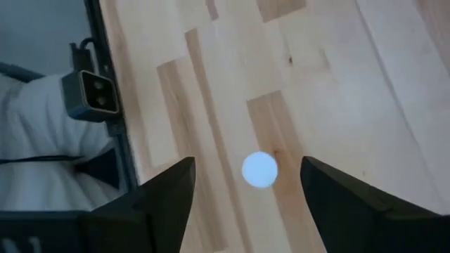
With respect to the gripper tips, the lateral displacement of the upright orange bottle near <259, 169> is 13 mm to the right.
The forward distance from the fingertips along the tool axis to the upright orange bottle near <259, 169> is 53 mm.
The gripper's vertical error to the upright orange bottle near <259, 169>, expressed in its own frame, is 35 mm down.
